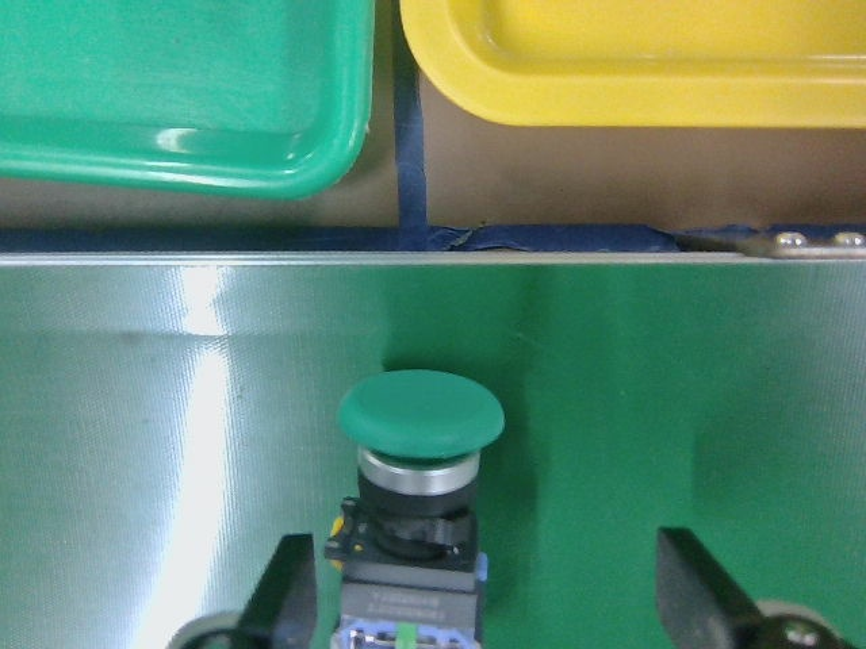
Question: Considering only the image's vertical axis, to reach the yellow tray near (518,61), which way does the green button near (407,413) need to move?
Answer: Up.

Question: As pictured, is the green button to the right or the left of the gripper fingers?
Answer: Left.

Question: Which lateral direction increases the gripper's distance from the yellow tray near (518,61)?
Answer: Left.

